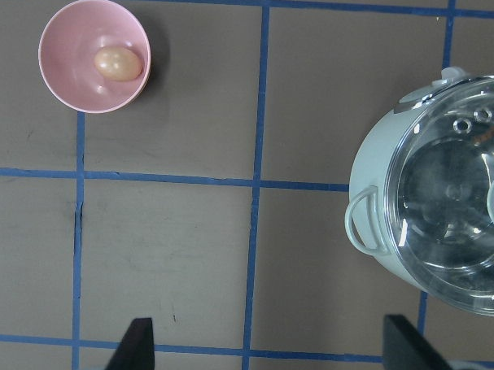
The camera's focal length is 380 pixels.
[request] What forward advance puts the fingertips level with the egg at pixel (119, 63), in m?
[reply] 0.32 metres
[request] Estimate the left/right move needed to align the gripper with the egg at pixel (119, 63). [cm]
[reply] Left: 16 centimetres
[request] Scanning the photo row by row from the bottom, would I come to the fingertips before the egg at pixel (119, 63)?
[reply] Yes
